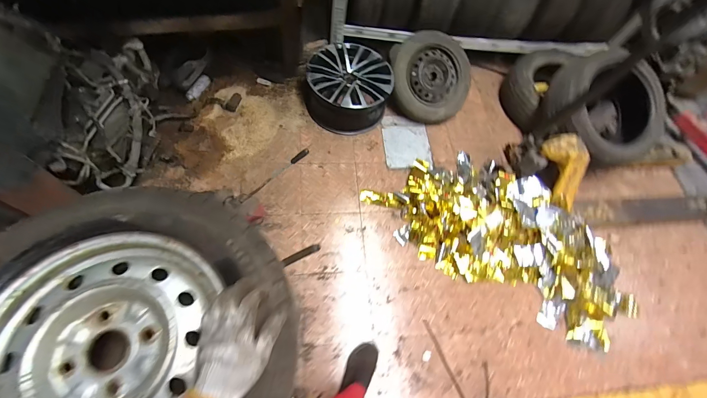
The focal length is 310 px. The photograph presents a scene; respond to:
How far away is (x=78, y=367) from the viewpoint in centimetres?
46.3

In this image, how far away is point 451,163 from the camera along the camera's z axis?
168.3cm

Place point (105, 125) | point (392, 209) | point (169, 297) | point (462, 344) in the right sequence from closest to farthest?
point (169, 297), point (105, 125), point (462, 344), point (392, 209)

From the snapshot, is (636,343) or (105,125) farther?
(636,343)

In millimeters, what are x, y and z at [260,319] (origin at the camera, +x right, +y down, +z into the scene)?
(-147, 191, 490)

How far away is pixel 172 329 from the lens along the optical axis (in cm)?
48.8

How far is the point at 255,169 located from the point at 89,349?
3.771ft

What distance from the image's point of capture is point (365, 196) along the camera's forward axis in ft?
5.14

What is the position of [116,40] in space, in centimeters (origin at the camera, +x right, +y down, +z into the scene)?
(-95.3, -63.7, 124.5)

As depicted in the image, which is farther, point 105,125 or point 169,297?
point 105,125

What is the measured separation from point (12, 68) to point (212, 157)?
702mm

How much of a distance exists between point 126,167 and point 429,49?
1.49 metres

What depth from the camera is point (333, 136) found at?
1655mm

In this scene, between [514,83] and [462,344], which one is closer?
[462,344]

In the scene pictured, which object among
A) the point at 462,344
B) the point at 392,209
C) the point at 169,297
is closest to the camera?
the point at 169,297

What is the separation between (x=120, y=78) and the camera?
118.8 cm

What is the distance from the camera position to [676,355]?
4.432 feet

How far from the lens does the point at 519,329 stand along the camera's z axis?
139.2 cm

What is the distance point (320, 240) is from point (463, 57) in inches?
45.89

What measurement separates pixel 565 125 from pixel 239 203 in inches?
58.93

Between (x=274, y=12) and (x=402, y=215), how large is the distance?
3.788ft

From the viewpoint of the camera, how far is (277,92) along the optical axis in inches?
65.03

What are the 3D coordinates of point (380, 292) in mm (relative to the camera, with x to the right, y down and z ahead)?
(125, 427, 1409)
